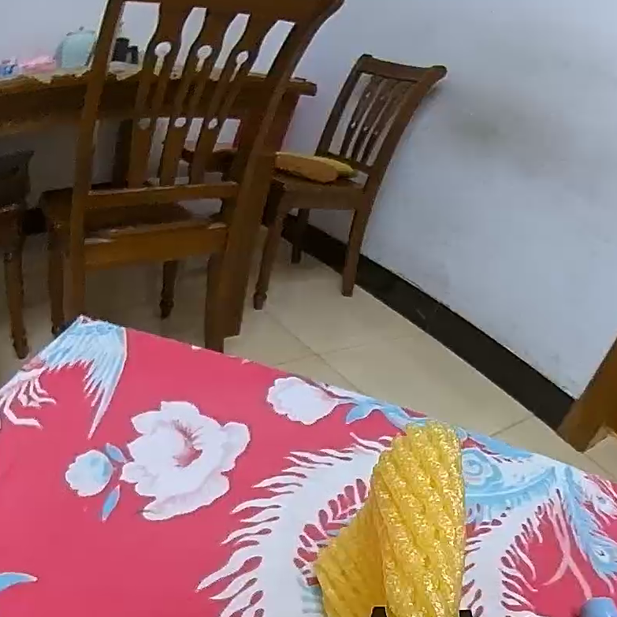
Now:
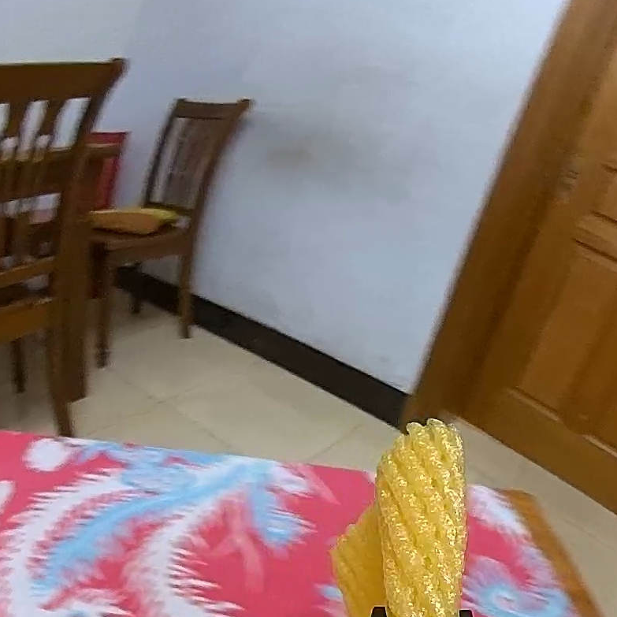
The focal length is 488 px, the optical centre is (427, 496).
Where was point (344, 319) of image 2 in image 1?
[520, 309]
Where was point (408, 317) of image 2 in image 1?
[588, 320]
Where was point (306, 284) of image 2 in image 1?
[485, 265]
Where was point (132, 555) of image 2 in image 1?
hidden
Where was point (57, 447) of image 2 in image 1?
[309, 390]
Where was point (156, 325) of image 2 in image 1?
[317, 277]
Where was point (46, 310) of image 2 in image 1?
[216, 235]
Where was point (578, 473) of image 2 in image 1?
out of view
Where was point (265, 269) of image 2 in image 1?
[442, 242]
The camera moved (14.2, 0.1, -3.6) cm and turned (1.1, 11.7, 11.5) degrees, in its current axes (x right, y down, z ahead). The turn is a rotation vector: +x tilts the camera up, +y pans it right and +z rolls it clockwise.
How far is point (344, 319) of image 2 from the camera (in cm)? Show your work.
Match in image 1: (520, 309)
Lens distortion: too large to triangulate
Estimated depth ~ 147.4 cm
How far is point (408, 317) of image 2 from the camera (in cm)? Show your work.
Match in image 1: (588, 320)
Lens distortion: too large to triangulate
Estimated depth ~ 139.1 cm
